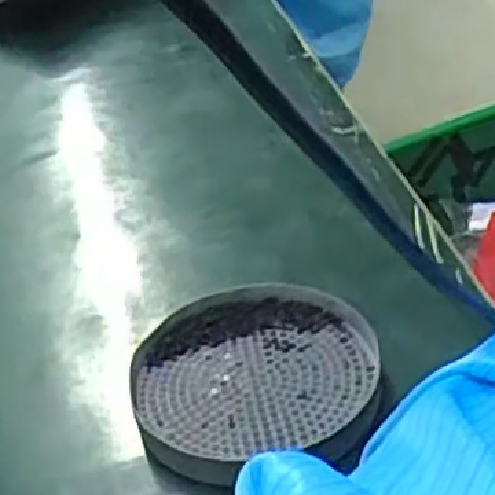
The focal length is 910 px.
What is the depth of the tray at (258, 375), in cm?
41.8
